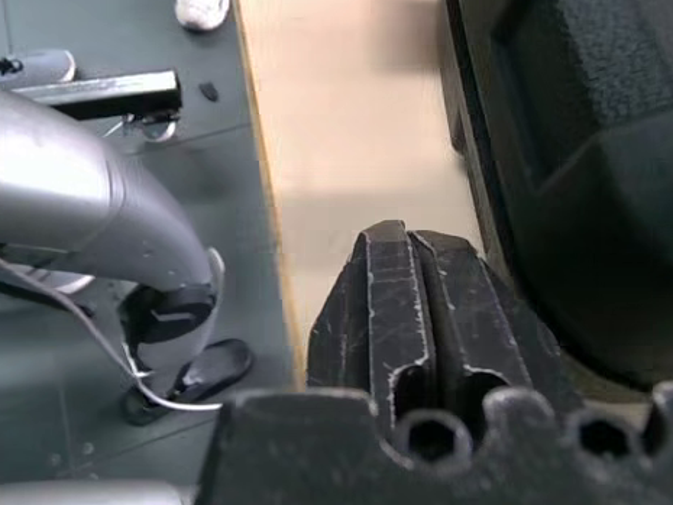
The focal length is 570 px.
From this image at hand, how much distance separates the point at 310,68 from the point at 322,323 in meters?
0.103

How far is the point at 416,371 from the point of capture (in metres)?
0.062

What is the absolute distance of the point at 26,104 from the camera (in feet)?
1.196

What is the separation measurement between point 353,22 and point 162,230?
32.2 centimetres

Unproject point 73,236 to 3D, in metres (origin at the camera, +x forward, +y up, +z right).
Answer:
(0.389, 0.011, -0.173)

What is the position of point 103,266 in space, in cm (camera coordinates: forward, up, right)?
(43.4, -1.0, -17.0)

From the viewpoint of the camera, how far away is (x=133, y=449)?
844 mm

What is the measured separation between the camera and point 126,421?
0.859 meters

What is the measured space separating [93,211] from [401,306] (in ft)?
1.194

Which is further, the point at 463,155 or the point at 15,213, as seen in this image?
the point at 15,213

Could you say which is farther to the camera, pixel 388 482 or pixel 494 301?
pixel 494 301

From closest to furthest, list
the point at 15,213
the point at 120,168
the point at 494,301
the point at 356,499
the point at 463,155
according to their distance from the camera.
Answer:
the point at 356,499 < the point at 494,301 < the point at 463,155 < the point at 15,213 < the point at 120,168

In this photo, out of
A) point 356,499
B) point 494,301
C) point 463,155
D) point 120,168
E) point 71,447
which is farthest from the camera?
point 71,447

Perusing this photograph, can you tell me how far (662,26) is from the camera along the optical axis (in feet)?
0.267

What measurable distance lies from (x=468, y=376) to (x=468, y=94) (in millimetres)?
86

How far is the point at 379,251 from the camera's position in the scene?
79mm

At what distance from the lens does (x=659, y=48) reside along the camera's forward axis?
0.080 m

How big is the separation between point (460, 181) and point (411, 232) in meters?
0.053

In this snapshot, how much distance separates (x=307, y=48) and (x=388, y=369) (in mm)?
120

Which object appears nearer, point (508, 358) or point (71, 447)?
point (508, 358)

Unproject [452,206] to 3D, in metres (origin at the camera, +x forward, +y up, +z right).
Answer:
(0.136, 0.011, 0.028)

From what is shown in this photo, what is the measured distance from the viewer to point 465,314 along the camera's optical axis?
0.067 m

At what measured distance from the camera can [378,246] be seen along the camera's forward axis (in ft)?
0.265
